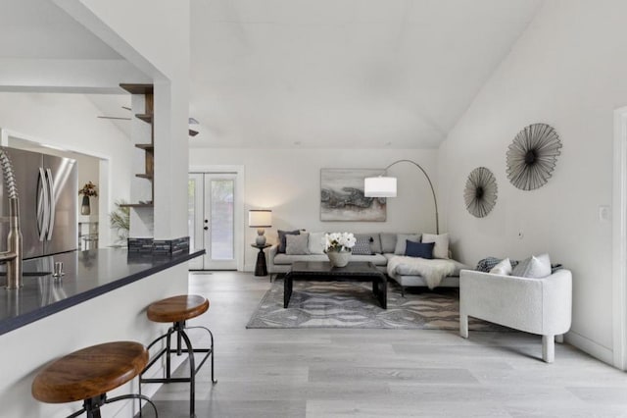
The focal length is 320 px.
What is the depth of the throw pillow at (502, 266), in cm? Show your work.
Edge pixels: (489, 270), (512, 270)
Real size ≈ 21.1 cm
Size in pixels = 512 - 489 = 23 px
Depth = focal length * real size / size in pixels = 320 * 21.1 / 23 = 293.6 cm
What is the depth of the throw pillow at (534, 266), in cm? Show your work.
Edge pixels: (511, 272), (551, 267)
Real size ≈ 35.3 cm
Size in pixels = sqrt((551 - 511)^2 + (272 - 267)^2) = 40 px
Depth = focal length * real size / size in pixels = 320 * 35.3 / 40 = 282.4 cm
